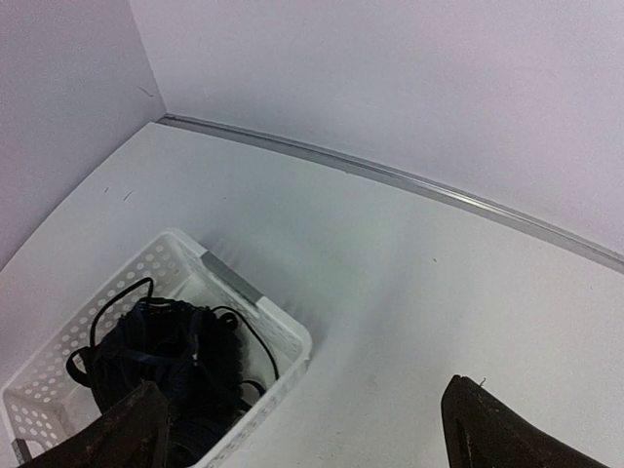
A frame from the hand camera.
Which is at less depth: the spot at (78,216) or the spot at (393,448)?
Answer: Of the spot at (78,216) and the spot at (393,448), the one in front from the camera's view is the spot at (393,448).
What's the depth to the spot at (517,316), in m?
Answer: The estimated depth of the spot at (517,316) from the camera is 0.328m.
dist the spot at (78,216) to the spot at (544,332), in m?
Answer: The real-world distance between the spot at (78,216) and the spot at (544,332) is approximately 0.716m.
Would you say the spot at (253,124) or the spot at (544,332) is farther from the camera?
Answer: Between the spot at (253,124) and the spot at (544,332), the object deeper in the scene is the spot at (253,124).
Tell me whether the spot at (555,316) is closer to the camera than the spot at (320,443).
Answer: No.
